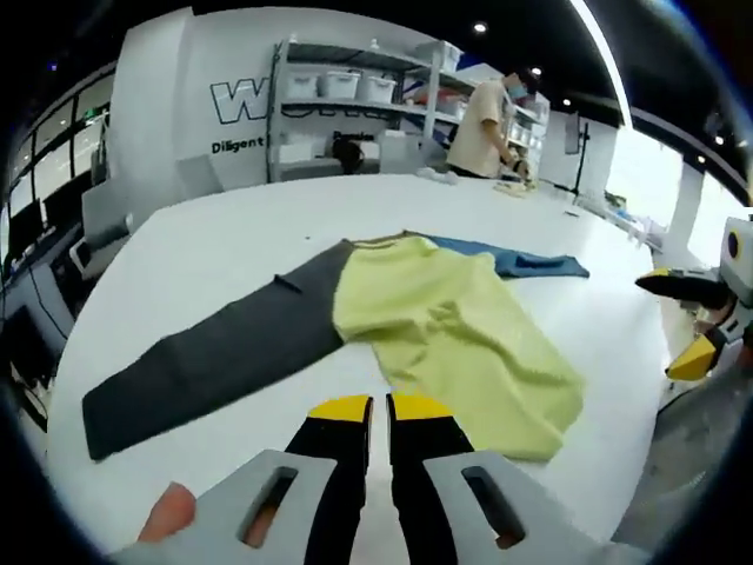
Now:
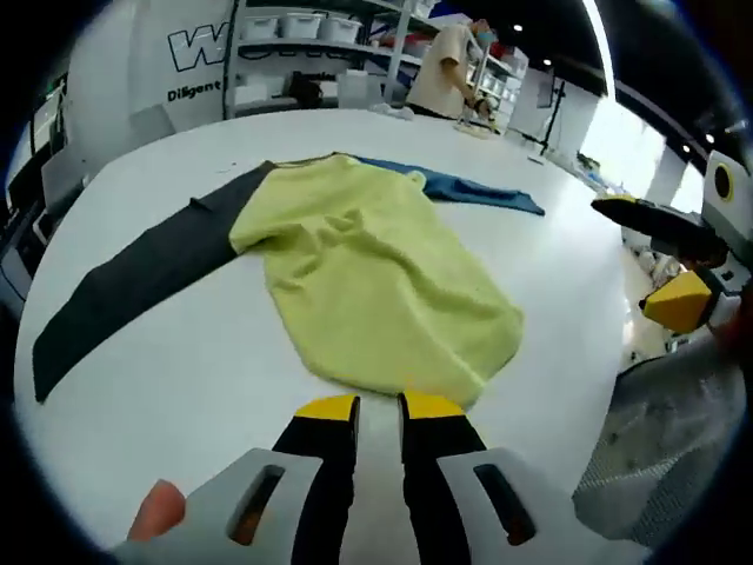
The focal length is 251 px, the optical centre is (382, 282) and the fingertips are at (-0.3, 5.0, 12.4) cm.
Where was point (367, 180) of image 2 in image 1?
[452, 268]
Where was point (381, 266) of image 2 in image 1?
[480, 352]
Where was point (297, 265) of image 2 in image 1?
[409, 356]
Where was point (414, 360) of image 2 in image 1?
[515, 428]
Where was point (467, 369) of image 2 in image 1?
[553, 430]
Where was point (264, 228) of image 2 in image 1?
[372, 320]
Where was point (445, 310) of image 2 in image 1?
[530, 384]
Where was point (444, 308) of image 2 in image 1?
[529, 383]
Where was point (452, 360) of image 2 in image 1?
[542, 425]
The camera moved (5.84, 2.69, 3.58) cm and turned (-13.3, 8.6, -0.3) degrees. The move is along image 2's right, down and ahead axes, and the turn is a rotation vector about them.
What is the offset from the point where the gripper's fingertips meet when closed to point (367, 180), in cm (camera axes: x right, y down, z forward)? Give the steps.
Match in image 1: (452, 268)
Lens distortion: small
Without the rotation = (452, 268) rotated by (13.3, -8.6, 0.3) degrees = (415, 209)
Parallax in x = 415 − 367 = 48 px
Pixels from centre = 415 − 382 = 33 px
Depth = (focal length × move right − pixels from centre × move ahead) / parallax = (251 × 5.84 − 33 × 3.58) / 48 = (1465.84 − 118.14) / 48 = 1347.7 / 48 = 28.1 cm
Right of the camera ≈ -1.7 cm
Down from the camera ≈ -12.1 cm
Offset = (right, down, depth) − fingertips = (-1.7, -12.1, 28.1) − (-0.3, 5.0, 12.4) = (-1.4, -17.1, 15.7) cm
Between the fingers? no
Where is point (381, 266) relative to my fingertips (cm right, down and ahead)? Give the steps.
Match in image 1: (480, 352)
Lens distortion: too large to triangulate
Depth by eye ≈ 20.1 cm
Right of the camera = (x − centre x) × depth / focal length = (381 − 382) × 20.1 / 251 = -0.1 cm
Down from the camera = (y − centre y) × depth / focal length = (266 − 282) × 20.1 / 251 = -1.3 cm
Offset = (right, down, depth) − fingertips = (-0.1, -1.3, 20.1) − (-0.3, 5.0, 12.4) = (0.2, -6.3, 7.7) cm
Between the fingers? no
